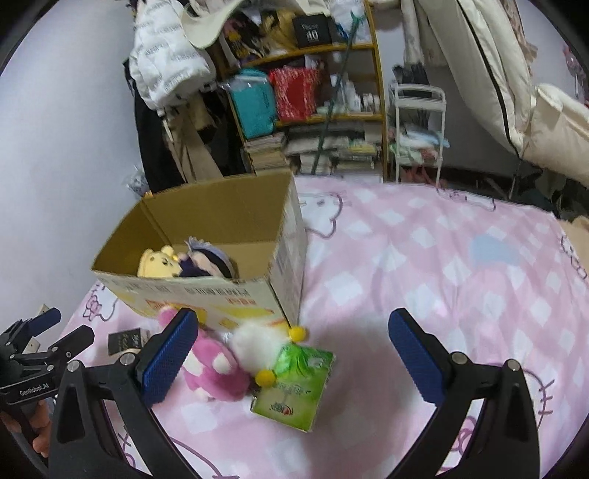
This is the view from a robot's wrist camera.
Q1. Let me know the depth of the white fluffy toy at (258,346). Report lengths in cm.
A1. 18.0 cm

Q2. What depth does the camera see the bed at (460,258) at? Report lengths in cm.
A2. 24.4 cm

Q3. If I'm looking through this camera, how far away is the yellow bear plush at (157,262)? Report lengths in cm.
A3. 26.3 cm

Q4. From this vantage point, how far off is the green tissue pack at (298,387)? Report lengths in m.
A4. 0.159 m

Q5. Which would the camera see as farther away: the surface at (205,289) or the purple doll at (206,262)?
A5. the purple doll at (206,262)

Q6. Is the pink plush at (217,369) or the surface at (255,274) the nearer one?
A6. the pink plush at (217,369)

